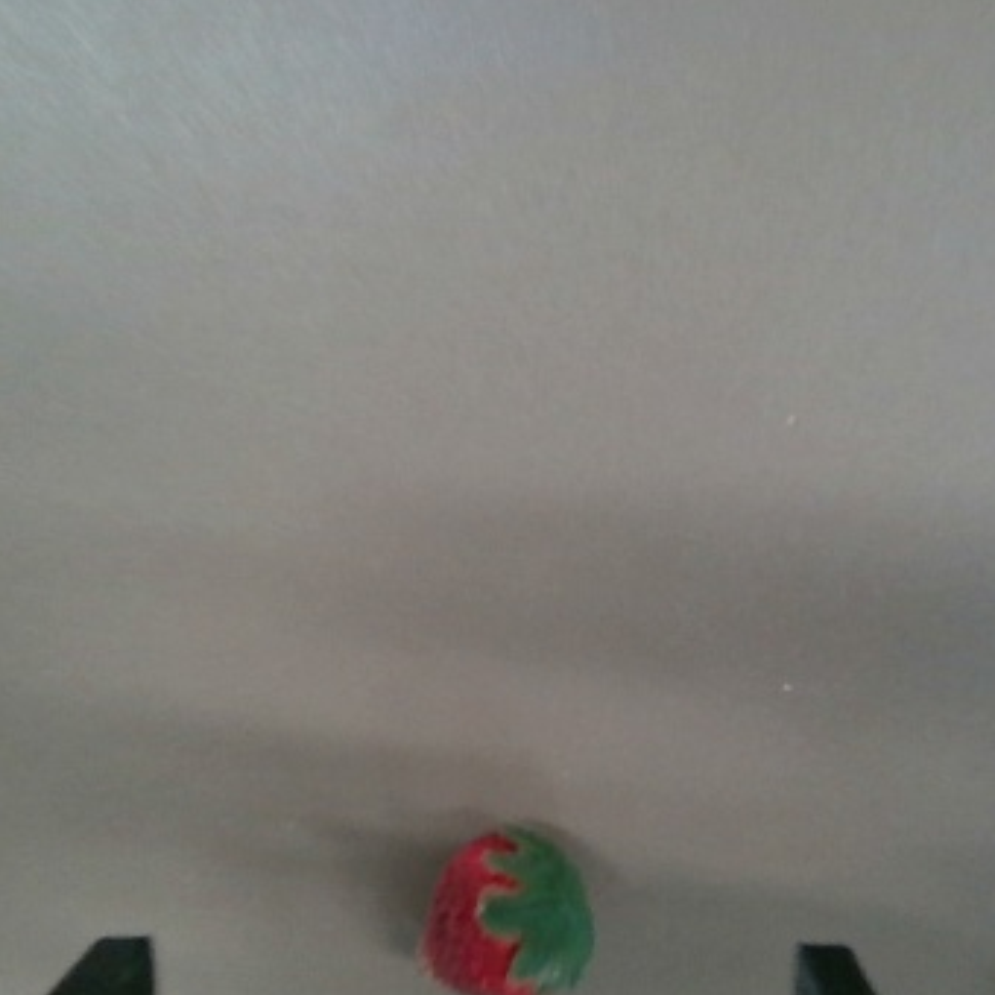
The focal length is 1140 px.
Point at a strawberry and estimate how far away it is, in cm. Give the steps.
Position in the image: (510, 917)
Endpoints: (435, 894), (592, 941)
Span in the image = √((592 - 435)² + (941 - 894)²) = 164 px
Actual span ≈ 2.9 cm
Depth = focal length × actual span / span in the image = 1140 × 2.9 / 164 = 20.2 cm
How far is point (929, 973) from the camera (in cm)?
22.6
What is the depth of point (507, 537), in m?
0.204
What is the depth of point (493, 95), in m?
0.186
